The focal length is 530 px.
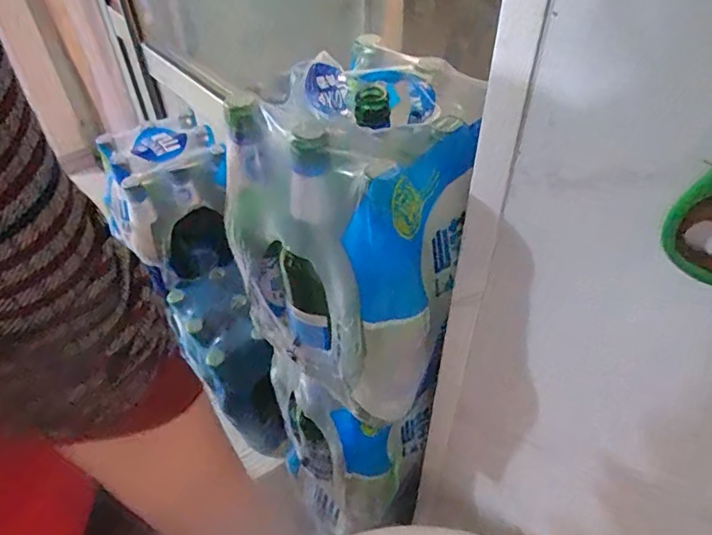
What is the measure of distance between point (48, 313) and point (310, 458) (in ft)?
1.496

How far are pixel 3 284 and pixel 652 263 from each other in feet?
1.002

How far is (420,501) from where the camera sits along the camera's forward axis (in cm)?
64.3

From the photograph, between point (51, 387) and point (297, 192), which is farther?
point (297, 192)

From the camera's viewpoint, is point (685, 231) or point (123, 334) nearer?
point (685, 231)

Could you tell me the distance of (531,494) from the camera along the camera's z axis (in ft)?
1.485

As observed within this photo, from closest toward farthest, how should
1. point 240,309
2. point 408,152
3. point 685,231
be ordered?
point 685,231, point 408,152, point 240,309

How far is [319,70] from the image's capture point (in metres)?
0.411

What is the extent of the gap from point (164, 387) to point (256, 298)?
0.175m

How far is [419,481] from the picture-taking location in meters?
0.624

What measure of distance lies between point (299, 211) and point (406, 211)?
8.8cm

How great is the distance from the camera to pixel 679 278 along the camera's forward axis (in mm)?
248

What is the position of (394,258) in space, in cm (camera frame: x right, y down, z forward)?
(2.5, -0.6, 34.8)

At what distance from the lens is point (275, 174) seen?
0.390 m

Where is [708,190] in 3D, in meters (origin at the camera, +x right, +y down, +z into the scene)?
(0.143, -0.031, 0.216)

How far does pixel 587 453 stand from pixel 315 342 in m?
0.228

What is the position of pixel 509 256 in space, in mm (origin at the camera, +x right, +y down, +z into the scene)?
(97, -7, 336)

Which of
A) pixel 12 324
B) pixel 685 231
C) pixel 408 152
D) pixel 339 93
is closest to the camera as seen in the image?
pixel 685 231

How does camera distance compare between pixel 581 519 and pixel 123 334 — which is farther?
pixel 581 519

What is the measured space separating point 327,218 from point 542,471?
265 mm

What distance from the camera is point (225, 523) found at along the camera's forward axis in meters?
0.414

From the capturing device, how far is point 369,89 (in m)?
0.411

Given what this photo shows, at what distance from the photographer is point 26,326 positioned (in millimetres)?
261
